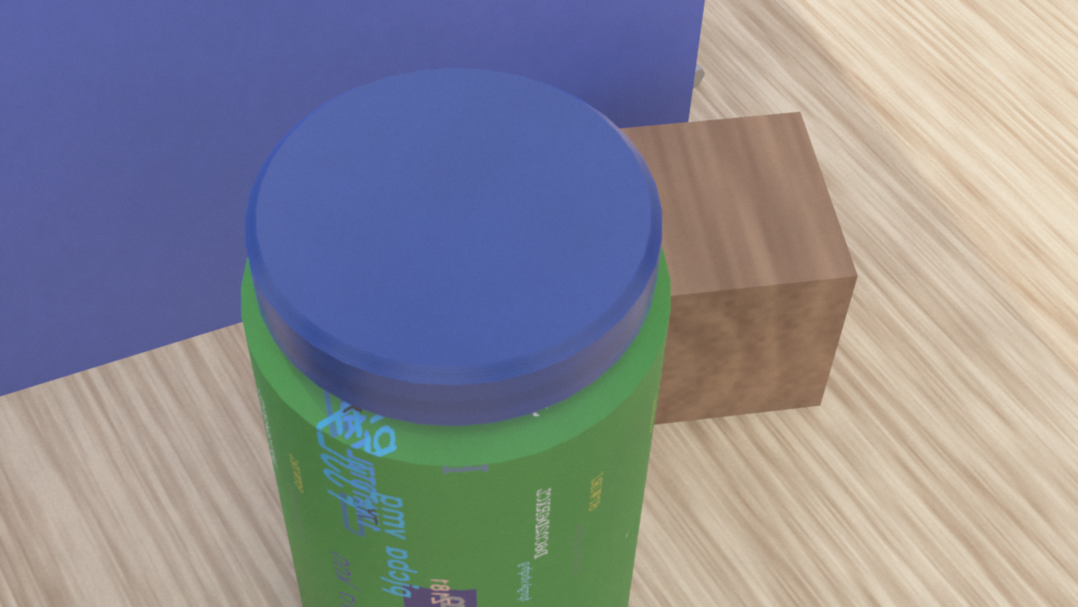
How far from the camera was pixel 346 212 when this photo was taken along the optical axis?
0.825ft

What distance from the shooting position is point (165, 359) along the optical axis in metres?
0.416

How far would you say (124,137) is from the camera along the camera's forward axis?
358 mm

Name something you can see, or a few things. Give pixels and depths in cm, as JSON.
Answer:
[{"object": "block", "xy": [746, 266], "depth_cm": 37.0}]

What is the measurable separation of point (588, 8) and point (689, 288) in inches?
2.96

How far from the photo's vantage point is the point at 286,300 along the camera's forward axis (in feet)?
0.789

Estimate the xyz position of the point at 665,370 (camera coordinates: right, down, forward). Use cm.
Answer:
(3.1, 1.6, 38.7)

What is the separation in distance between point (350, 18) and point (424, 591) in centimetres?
14.1

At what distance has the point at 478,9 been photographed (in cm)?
37.2

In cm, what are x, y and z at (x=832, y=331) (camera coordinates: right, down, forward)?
(7.2, 0.7, 38.5)

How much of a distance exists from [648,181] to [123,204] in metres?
0.164

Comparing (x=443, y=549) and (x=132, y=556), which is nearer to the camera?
(x=443, y=549)

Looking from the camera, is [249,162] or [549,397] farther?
[249,162]

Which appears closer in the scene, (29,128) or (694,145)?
(29,128)

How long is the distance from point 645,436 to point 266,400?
67 millimetres

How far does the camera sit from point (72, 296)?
39.0cm

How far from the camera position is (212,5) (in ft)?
1.114

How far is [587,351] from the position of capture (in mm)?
240
